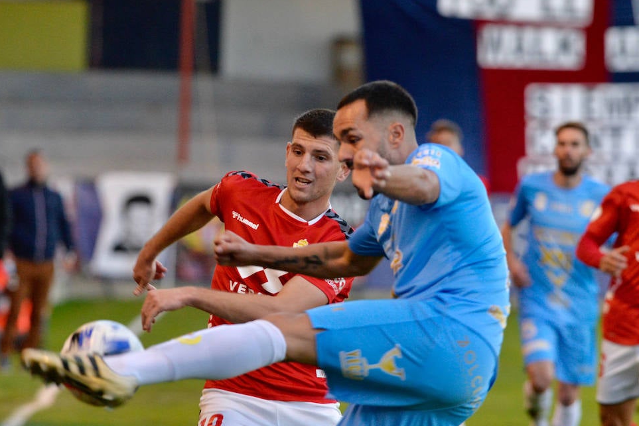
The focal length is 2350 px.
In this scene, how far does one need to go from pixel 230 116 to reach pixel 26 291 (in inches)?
1257

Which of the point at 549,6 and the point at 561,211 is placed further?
the point at 549,6

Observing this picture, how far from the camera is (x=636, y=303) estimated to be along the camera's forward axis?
1351 centimetres

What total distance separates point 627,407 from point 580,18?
27.4 m

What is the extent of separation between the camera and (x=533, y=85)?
134 ft

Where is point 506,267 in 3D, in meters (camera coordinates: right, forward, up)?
(0.68, 8.56, -0.20)

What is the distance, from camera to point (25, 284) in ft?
86.6

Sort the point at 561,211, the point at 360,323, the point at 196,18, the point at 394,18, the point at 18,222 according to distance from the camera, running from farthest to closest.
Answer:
the point at 196,18
the point at 394,18
the point at 18,222
the point at 561,211
the point at 360,323

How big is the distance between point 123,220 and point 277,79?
809 inches

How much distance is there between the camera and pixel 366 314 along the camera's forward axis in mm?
7886

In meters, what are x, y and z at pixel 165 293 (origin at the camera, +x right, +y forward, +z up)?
(-0.53, 8.06, -0.28)

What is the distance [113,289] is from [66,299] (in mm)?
1283

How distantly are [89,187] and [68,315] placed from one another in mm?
7282

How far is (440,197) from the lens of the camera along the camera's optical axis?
7.91 meters

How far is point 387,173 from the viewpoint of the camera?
7471 millimetres

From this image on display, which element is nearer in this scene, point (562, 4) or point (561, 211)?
point (561, 211)

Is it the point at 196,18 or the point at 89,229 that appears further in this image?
the point at 196,18

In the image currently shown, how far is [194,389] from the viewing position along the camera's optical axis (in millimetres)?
23307

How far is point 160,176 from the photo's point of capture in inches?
1678

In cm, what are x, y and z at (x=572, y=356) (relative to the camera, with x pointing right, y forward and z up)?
(173, 1610, -98)

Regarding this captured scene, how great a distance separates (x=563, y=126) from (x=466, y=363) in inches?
333

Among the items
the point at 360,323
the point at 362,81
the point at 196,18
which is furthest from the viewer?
the point at 196,18

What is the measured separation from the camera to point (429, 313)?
313 inches
